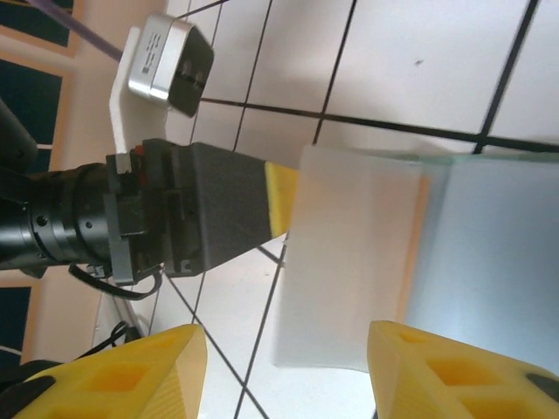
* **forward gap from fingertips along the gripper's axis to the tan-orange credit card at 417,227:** 0.07m
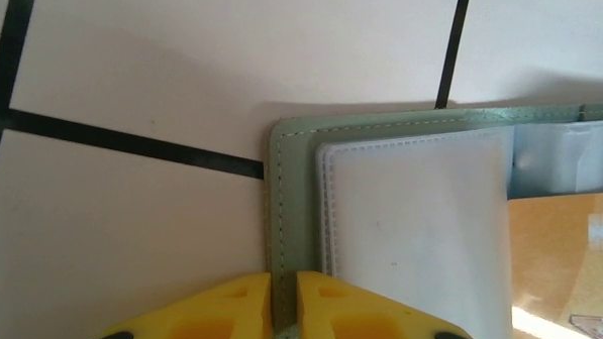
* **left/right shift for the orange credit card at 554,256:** 0.08m to the right
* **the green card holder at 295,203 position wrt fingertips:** 0.00m to the right; 0.02m up; 0.01m forward
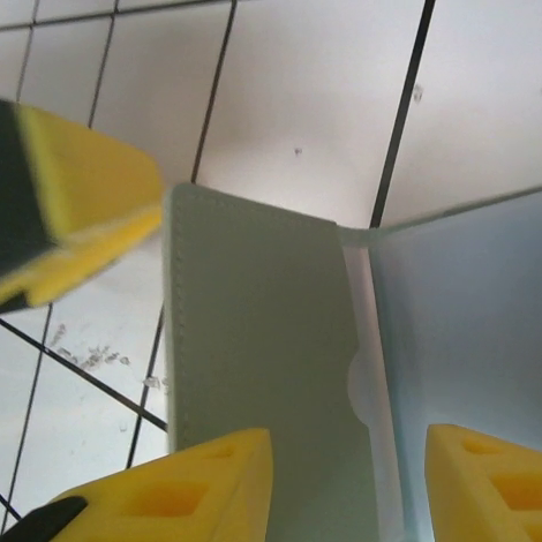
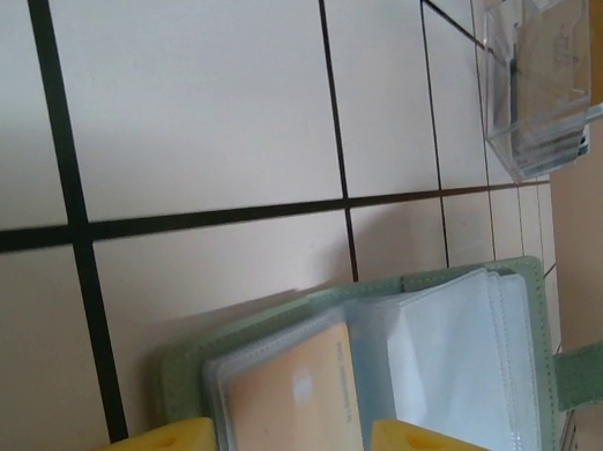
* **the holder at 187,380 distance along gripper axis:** 0.01m
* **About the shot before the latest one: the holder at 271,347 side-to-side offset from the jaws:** 0.02m to the left
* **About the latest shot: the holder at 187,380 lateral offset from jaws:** 0.02m to the left
